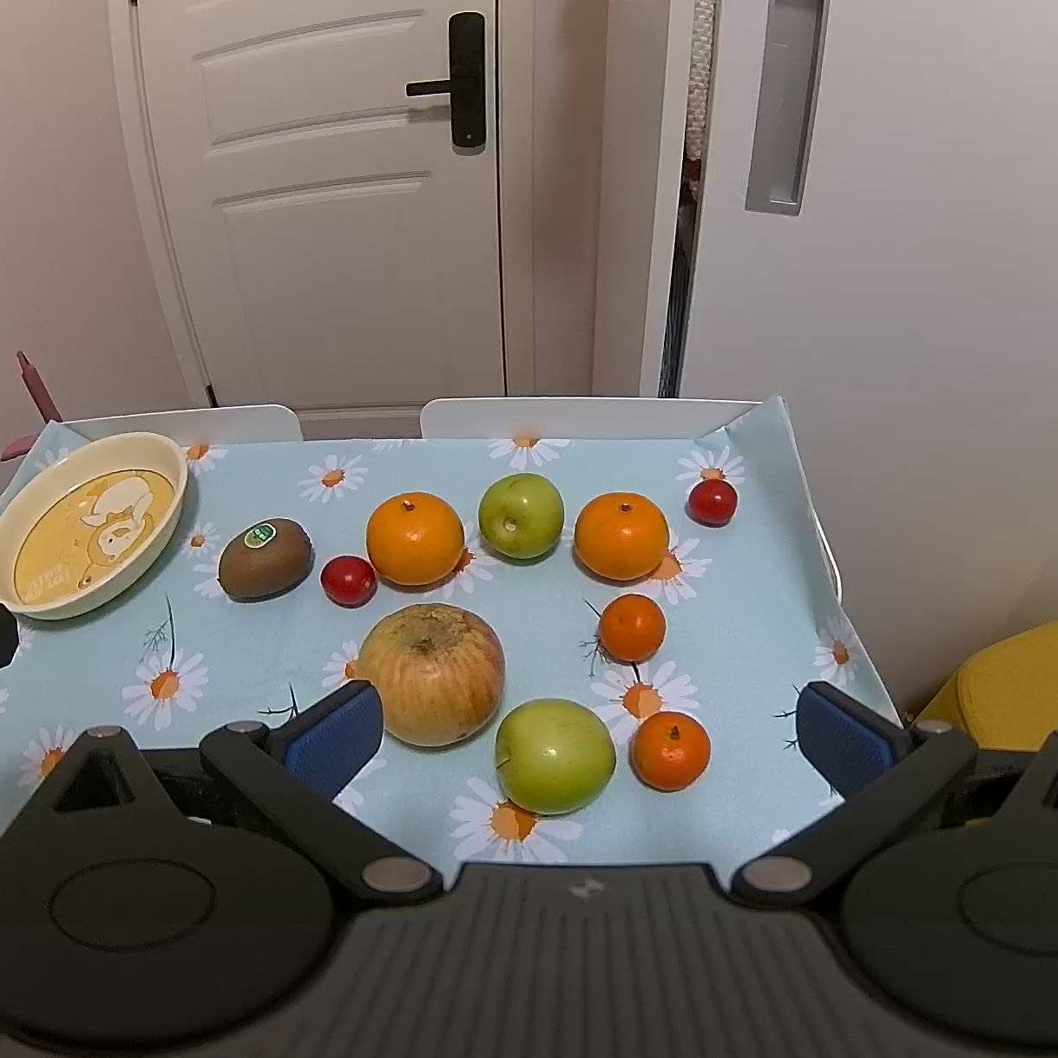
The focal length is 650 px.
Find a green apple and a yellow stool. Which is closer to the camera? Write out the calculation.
Green apple: at (554, 753), depth ≈ 27.2 cm
Yellow stool: at (1026, 687), depth ≈ 71.9 cm
Depths: 27.2 < 71.9
Closer to the camera: green apple
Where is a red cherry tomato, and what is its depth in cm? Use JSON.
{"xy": [351, 581], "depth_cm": 37.4}
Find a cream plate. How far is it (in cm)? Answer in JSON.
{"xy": [90, 522], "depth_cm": 42.1}
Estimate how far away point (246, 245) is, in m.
1.172
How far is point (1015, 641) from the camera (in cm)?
77.6
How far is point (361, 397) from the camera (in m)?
1.477
